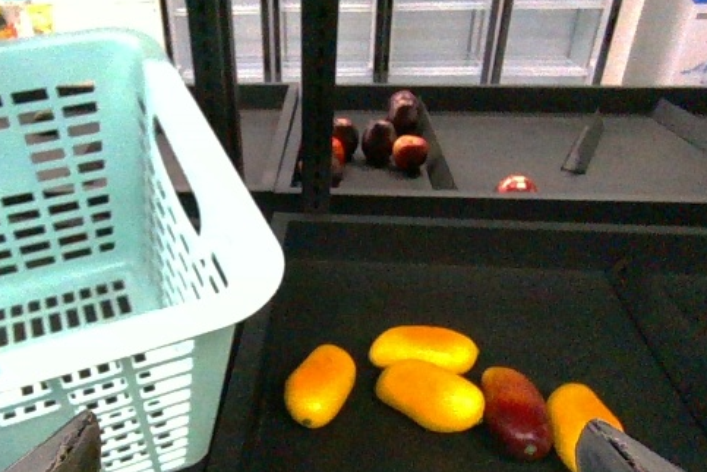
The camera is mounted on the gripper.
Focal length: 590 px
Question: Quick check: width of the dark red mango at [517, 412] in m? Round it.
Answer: Approximately 0.06 meters

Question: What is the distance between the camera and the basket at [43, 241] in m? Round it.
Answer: Approximately 0.46 meters

